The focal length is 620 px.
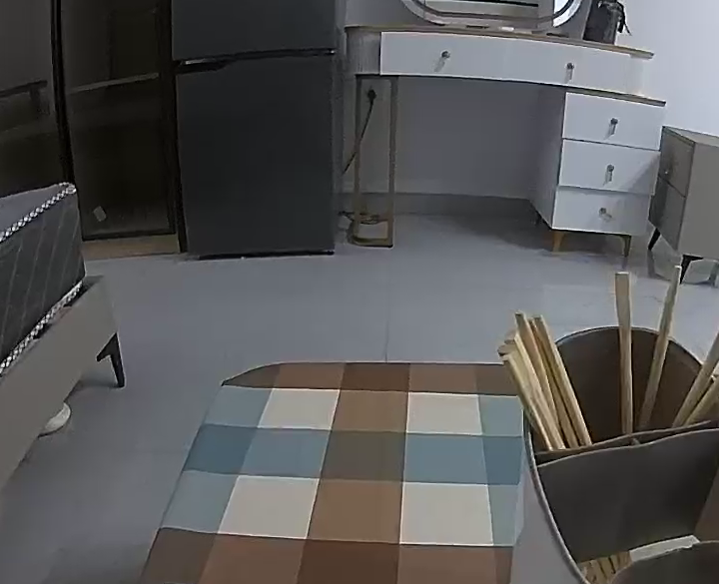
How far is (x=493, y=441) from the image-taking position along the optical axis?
0.468m

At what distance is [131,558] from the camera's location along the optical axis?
778mm

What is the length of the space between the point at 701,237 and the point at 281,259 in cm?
128.5

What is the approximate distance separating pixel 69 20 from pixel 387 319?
4.677ft

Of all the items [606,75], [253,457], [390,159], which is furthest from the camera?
[390,159]

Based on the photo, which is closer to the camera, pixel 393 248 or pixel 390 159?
pixel 393 248

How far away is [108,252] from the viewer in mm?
1973

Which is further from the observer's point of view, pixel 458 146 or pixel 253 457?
pixel 458 146

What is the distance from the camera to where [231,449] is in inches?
18.30

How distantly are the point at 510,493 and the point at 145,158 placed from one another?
1.787 meters

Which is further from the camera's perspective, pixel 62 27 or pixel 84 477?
pixel 62 27

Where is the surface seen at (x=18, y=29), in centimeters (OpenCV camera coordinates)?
(-113.6, -93.7, 170.1)

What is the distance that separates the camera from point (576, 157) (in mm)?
1806

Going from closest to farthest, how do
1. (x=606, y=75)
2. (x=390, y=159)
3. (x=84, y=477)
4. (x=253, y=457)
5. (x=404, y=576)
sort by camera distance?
(x=404, y=576) → (x=253, y=457) → (x=84, y=477) → (x=606, y=75) → (x=390, y=159)

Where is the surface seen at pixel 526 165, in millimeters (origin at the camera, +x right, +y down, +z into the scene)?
(623, -507, 2291)

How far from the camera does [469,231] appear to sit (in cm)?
214.8

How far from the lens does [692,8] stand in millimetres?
1940

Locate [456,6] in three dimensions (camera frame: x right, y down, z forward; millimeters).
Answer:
(305, -1031, 2009)

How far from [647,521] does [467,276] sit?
1528 mm

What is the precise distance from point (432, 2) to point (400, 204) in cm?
78.3

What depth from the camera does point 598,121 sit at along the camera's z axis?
175.8 cm

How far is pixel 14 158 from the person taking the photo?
187.6 cm

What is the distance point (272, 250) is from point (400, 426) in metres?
1.469
